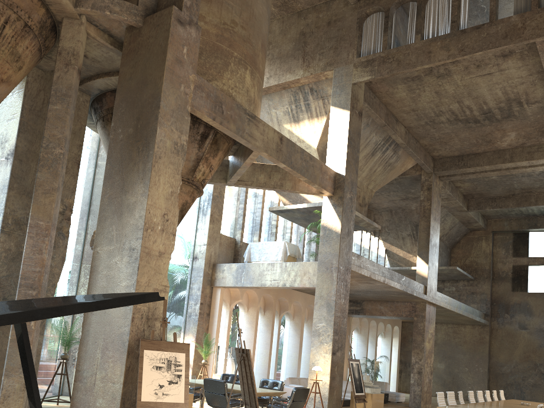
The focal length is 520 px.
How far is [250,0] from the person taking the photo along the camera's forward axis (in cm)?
1150

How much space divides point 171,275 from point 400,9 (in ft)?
141

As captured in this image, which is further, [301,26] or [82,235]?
[82,235]

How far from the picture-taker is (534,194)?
907 inches

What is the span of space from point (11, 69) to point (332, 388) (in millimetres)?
9514

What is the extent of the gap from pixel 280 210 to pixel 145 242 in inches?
407

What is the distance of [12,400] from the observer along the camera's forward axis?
689 cm

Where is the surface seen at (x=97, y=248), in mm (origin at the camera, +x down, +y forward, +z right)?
(659, 7729, -2623)

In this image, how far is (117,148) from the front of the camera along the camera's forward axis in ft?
26.5

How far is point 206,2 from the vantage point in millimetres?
10708

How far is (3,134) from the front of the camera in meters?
9.90

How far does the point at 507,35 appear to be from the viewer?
1237cm

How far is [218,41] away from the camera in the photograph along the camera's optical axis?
10681 mm

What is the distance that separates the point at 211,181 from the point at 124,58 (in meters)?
5.40

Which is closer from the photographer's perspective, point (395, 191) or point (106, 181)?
point (106, 181)

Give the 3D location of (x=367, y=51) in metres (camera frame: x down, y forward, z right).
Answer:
(-4.11, 14.86, 2.60)

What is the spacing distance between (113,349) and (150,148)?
9.49ft

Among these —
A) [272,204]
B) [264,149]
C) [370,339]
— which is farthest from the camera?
[370,339]

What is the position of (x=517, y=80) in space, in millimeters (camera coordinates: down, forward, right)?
(-3289, 14663, 6622)

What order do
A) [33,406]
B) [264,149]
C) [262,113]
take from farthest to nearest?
[262,113] → [264,149] → [33,406]

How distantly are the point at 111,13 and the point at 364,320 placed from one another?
1921 cm

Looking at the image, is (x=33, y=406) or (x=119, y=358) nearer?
(x=33, y=406)

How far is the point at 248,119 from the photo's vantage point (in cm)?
1094
